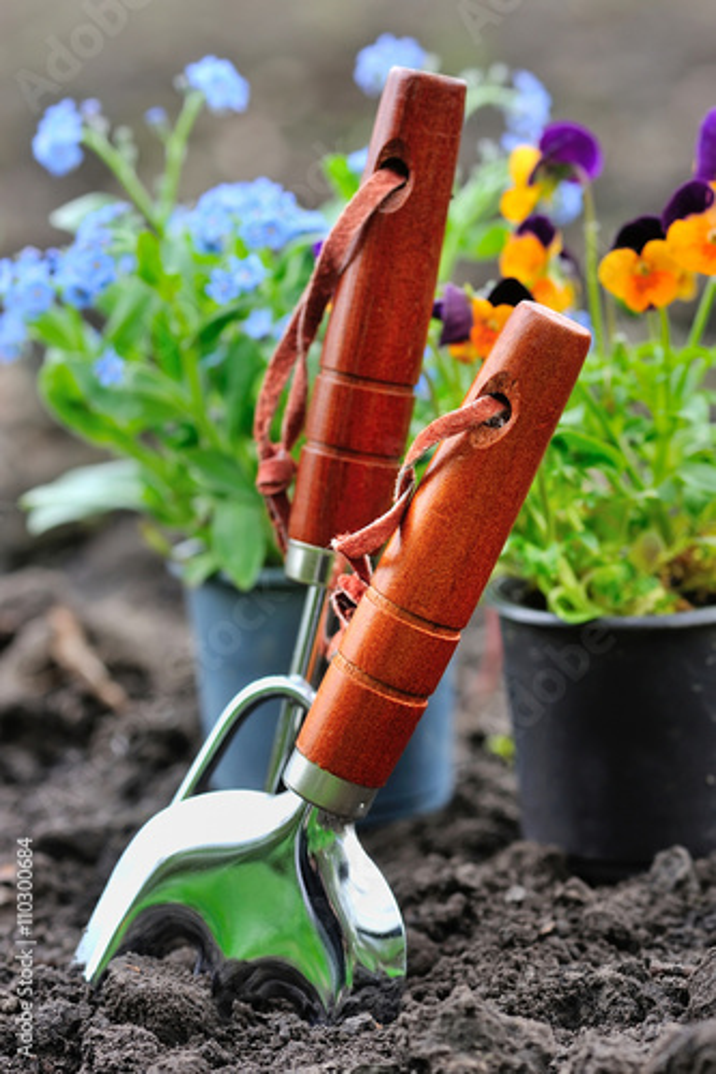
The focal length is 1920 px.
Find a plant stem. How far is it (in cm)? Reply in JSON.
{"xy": [594, 269], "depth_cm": 58.5}
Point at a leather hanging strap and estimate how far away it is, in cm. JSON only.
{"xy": [302, 340], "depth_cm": 52.6}
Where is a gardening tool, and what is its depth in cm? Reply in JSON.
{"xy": [368, 353], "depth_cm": 51.0}
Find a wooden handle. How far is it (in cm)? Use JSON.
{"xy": [444, 557], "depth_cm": 47.0}
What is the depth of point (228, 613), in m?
0.68
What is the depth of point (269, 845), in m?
0.50
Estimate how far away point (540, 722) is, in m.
0.60
